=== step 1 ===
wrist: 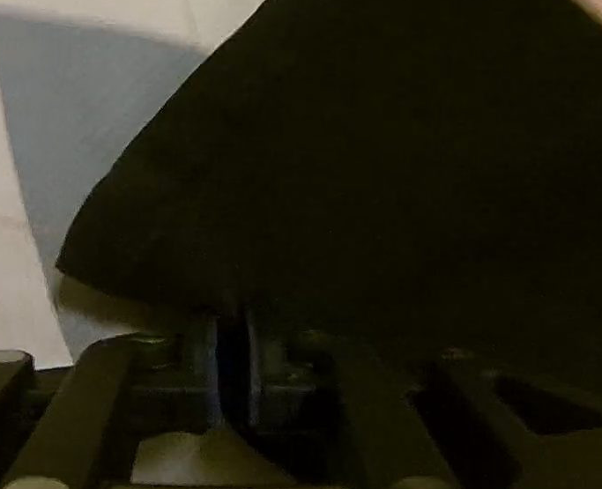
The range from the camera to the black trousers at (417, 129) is 17cm.
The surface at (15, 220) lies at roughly 16cm from the camera.
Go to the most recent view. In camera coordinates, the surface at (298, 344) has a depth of 11cm.
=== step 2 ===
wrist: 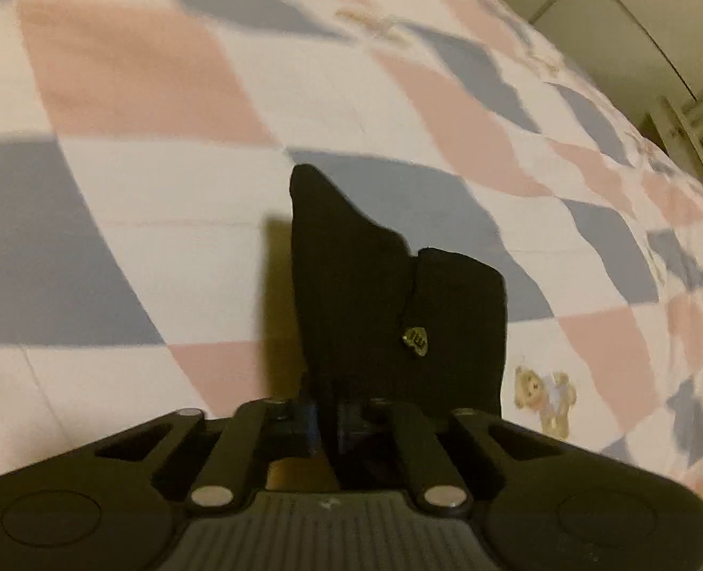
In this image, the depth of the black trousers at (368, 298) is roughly 17cm.
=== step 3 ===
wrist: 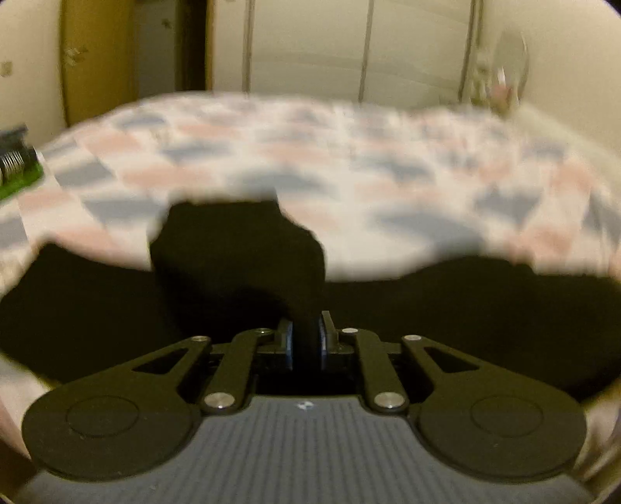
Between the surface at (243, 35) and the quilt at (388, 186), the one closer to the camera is the quilt at (388, 186).
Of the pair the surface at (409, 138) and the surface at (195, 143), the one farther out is the surface at (409, 138).
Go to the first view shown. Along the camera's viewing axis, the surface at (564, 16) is 18cm out.
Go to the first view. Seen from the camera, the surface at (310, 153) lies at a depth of 16cm.
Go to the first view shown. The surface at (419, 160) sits 17cm from the camera.
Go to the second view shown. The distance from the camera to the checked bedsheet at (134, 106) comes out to 18cm.
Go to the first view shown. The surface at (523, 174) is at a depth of 17cm.
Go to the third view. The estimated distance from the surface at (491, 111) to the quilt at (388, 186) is 167cm.
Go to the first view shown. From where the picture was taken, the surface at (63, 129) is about 17cm away.
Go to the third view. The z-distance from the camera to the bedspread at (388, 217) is 41cm.
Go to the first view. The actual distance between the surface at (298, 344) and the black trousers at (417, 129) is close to 8cm.
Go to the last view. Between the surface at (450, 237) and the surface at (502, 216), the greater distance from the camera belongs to the surface at (502, 216).
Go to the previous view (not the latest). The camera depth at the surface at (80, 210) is 15cm.
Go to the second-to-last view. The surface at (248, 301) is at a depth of 18cm.
